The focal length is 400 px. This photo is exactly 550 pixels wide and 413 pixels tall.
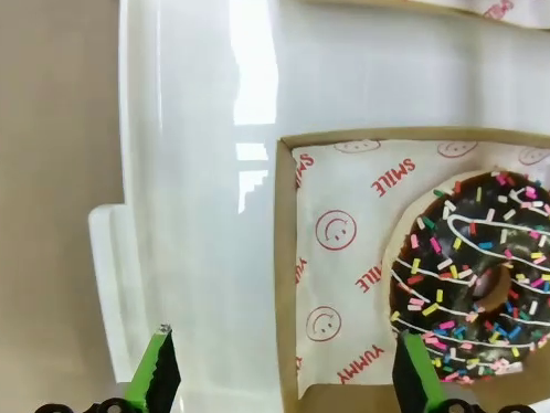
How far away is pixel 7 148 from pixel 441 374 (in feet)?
0.759

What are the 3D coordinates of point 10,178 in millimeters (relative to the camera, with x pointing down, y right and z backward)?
(-16, -135, -174)

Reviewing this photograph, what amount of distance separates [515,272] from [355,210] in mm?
74

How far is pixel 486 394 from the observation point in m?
0.163

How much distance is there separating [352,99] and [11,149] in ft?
0.545

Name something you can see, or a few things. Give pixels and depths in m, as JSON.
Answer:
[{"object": "sprinkle donut", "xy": [486, 281], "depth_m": 0.145}]

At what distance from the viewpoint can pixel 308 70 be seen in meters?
0.160

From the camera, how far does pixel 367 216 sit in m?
0.170

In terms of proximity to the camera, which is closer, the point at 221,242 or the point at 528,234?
the point at 528,234

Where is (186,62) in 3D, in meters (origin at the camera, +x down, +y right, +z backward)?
(-0.060, -0.037, -0.157)

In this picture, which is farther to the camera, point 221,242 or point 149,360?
point 221,242

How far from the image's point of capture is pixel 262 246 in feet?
0.565

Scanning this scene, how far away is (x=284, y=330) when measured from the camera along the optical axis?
172 mm

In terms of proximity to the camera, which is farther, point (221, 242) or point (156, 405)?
point (221, 242)

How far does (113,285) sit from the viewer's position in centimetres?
15.5

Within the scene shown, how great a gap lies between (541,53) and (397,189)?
105 millimetres

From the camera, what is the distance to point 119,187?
175mm

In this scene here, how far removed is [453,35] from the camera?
0.156m
